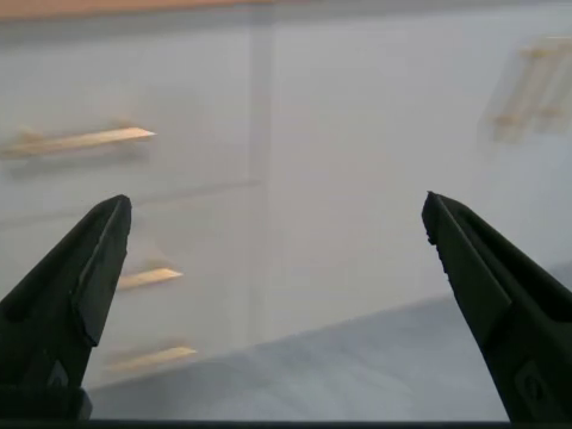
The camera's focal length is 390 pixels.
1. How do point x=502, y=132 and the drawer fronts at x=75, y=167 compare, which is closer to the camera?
Going with the drawer fronts at x=75, y=167.
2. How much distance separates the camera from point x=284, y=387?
I'd estimate 88.7 centimetres.
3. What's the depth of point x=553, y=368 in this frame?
7.7 centimetres from the camera.
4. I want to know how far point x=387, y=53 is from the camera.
It's 43.8 centimetres away.
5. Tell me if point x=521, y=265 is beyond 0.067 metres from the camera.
yes
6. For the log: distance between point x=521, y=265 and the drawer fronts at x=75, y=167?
I get 41.1 centimetres.
